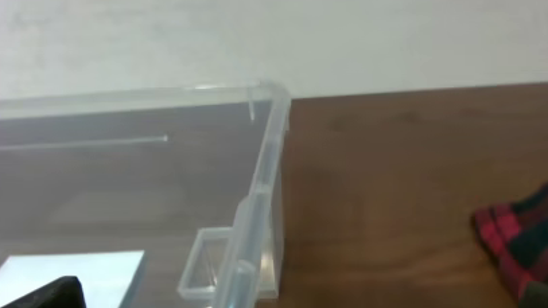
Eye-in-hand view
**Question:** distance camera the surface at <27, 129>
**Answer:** about 34.6 centimeters

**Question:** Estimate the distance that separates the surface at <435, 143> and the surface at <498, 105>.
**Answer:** about 13.0 centimeters

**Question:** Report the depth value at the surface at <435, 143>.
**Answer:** about 47.5 centimeters

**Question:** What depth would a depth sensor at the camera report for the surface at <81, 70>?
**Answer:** about 61.3 centimeters

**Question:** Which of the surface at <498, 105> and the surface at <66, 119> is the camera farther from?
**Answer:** the surface at <498, 105>

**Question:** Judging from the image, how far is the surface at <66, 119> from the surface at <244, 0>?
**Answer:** about 29.4 centimeters

